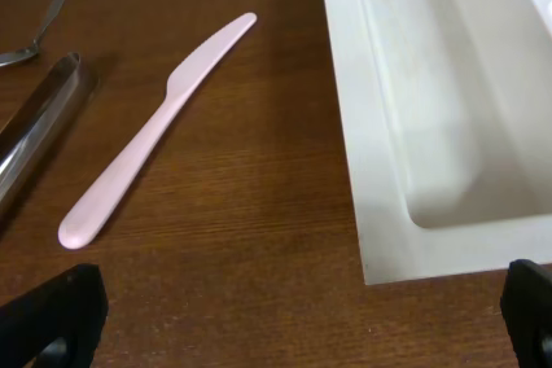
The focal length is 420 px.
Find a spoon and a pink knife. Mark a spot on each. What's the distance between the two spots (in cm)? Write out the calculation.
Spoon: pixel (18, 56), depth ≈ 29.6 cm
Pink knife: pixel (91, 211), depth ≈ 21.8 cm
Gap in the image plane ≈ 13.3 cm
Depth gap = 29.6 - 21.8 = 7.8 cm
Straight-line distance = sqrt(gap in the image plane^2 + depth gap^2) = sqrt(13.3^2 + 7.8^2) = 15.4 cm
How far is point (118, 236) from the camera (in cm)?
21.3
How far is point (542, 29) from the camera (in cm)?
18.3
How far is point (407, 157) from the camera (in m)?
0.21
